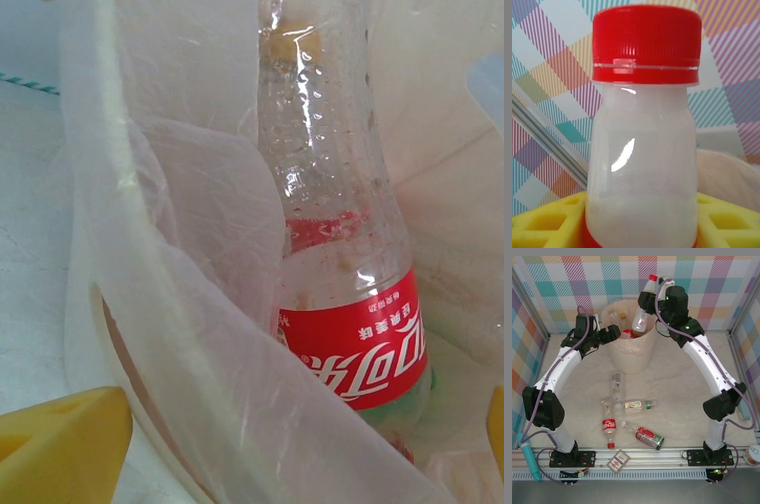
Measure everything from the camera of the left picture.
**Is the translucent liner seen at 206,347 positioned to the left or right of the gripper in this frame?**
Left.

